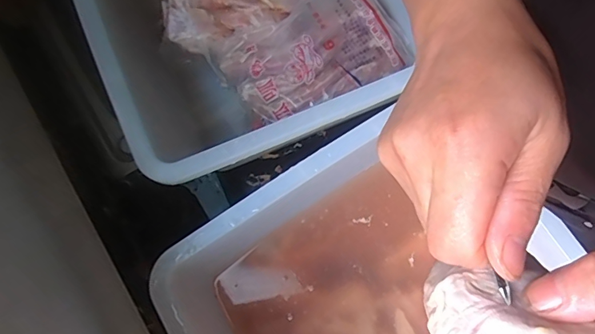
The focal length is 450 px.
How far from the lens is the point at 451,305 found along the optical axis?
0.166 m

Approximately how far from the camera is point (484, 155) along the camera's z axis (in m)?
0.152

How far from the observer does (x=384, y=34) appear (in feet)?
1.957

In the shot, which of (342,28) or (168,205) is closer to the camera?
(342,28)

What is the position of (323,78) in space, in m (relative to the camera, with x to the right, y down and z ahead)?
(0.036, -0.115, 0.595)

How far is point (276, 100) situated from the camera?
60.2 centimetres

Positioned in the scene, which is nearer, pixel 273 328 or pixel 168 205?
pixel 273 328

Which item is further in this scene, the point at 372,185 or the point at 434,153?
the point at 372,185

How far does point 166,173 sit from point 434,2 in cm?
36.1

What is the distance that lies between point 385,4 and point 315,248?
35.8 centimetres

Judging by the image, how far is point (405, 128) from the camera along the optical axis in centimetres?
17.8

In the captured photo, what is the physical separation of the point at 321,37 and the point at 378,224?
0.258 meters

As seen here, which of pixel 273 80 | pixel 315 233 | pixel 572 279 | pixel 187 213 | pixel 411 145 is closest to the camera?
pixel 572 279

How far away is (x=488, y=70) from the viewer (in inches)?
6.47

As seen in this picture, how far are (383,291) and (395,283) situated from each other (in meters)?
0.017

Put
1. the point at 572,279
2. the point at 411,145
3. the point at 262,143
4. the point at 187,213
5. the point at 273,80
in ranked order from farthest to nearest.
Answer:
1. the point at 187,213
2. the point at 273,80
3. the point at 262,143
4. the point at 411,145
5. the point at 572,279

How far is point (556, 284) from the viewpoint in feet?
0.483

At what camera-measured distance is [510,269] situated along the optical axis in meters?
0.156

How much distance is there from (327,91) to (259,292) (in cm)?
26.1

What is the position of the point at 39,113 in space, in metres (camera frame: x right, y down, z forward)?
(-0.342, -0.071, 0.698)

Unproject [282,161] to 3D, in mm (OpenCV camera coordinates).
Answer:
(-17, -7, 652)

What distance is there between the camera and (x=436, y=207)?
0.166m

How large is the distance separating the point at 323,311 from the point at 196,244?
16.5 centimetres
